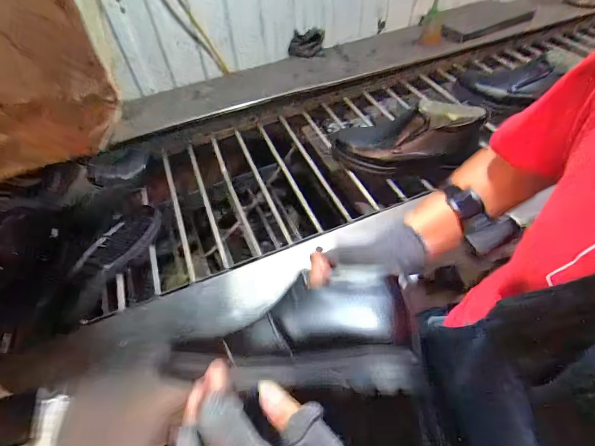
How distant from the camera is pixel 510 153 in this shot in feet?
1.333

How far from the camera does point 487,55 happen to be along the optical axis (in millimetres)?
1063

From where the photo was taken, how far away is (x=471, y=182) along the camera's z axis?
1.532 ft

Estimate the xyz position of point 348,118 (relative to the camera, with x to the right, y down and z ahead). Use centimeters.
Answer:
(14.8, -30.1, 101.4)

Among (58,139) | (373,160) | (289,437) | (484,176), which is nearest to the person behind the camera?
(289,437)

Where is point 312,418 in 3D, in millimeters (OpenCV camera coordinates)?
(11, 137, 247)

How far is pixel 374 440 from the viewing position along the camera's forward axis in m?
0.415

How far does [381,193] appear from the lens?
2.633 ft

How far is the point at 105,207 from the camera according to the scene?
0.713 meters

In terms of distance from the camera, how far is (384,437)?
41.6 cm

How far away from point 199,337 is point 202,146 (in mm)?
574

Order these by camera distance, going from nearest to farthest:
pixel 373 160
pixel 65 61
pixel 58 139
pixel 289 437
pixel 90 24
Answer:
pixel 289 437
pixel 65 61
pixel 58 139
pixel 373 160
pixel 90 24

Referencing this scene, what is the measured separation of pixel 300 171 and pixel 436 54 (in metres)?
0.525

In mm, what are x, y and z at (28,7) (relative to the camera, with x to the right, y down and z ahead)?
(-199, -160, 261)

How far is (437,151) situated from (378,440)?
530 millimetres

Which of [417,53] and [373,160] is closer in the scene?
[373,160]

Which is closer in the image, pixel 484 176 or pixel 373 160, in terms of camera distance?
pixel 484 176

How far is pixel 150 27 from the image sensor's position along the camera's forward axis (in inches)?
36.21

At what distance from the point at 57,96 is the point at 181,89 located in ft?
2.487

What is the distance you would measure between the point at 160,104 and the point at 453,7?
98.4 centimetres

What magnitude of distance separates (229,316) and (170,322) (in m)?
0.094

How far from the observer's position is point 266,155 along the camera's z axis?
1.002 meters
